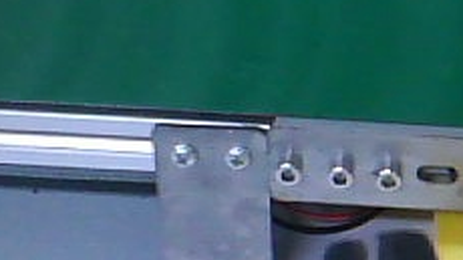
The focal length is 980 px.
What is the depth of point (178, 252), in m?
0.310
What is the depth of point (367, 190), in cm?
28.6
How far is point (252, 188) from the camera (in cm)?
29.3
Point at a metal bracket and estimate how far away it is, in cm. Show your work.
Position in the image: (210, 168)
Edge pixels: (160, 214), (269, 209)
Span in the image = sqrt((269 - 160)**2 + (214 - 209)**2) = 109 px
Actual span ~ 3.4 cm
Distance = focal length * actual span / span in the image = 980 * 3.4 / 109 = 30.6 cm
